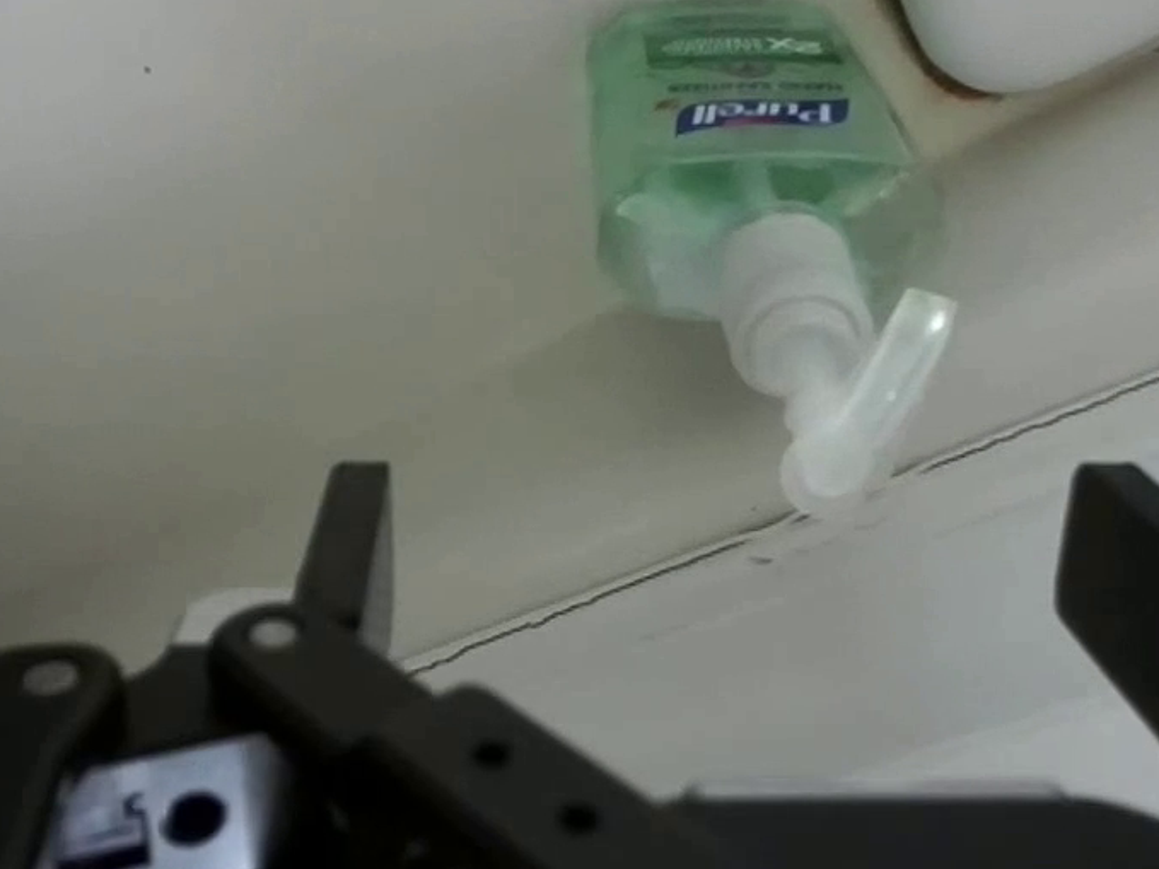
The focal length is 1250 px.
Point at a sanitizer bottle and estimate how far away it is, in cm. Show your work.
Pixel: (770, 207)
Endpoints: (661, 312), (906, 147)
Apparent span = sqrt((906 - 661)**2 + (312 - 147)**2) = 295 px
True span ~ 6.0 cm
Depth = focal length * true span / apparent span = 1250 * 6.0 / 295 = 25.4 cm
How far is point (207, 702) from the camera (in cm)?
11.2
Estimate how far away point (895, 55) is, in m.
0.34
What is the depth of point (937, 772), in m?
0.25
